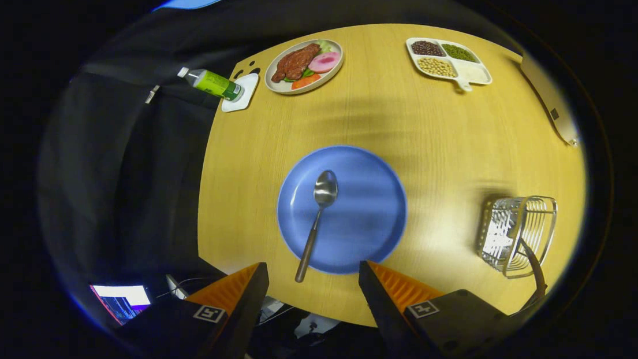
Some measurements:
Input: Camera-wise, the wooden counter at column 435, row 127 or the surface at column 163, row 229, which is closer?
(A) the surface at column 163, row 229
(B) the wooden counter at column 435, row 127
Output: B
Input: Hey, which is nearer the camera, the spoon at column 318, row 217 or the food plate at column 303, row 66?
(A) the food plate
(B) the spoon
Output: B
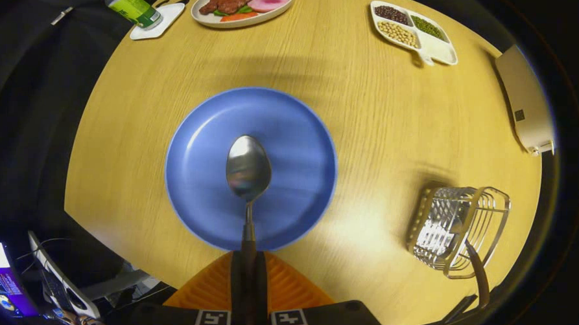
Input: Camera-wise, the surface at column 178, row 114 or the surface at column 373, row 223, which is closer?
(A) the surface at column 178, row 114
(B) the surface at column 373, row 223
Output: B
